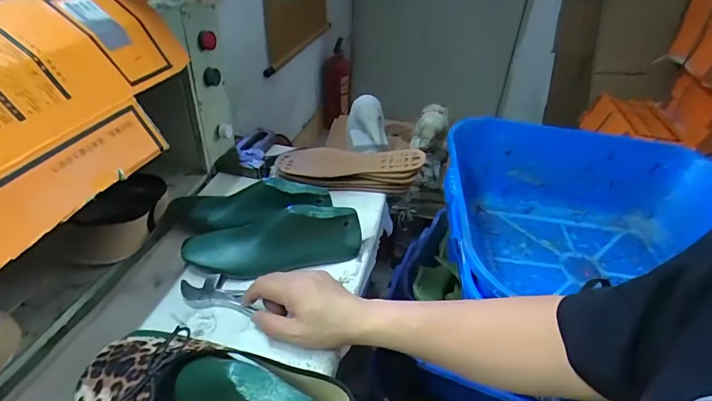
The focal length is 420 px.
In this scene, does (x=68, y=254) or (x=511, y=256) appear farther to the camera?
(x=511, y=256)

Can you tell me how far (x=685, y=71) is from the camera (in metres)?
1.197

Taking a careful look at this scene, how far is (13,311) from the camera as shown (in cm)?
48.0

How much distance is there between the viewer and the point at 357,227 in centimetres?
57.4

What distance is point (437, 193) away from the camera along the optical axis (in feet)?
3.791

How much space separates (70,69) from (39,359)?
31.0cm

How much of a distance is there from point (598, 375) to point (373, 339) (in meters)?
0.207

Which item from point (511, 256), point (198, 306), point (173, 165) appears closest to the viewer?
point (198, 306)

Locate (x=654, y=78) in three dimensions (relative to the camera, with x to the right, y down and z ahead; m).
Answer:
(0.920, -0.375, 1.301)

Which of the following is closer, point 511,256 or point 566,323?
point 566,323

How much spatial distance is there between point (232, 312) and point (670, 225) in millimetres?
851

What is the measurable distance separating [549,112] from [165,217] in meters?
1.972

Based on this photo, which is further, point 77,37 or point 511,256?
point 511,256

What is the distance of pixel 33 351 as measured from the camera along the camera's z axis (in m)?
0.457

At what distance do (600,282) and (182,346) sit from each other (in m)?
0.658

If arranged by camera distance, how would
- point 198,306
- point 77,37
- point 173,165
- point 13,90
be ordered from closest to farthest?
point 13,90, point 77,37, point 198,306, point 173,165

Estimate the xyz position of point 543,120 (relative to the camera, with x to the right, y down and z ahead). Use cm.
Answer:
(94.0, -40.1, 211.6)

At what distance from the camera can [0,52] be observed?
37.6 cm

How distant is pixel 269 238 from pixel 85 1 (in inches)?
13.30

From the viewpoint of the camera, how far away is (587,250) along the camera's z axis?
32.52 inches

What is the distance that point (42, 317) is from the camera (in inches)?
19.10

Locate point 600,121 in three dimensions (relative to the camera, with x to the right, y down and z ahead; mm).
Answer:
(799, -257, 1375)

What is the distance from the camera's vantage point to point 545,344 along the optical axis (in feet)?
1.314
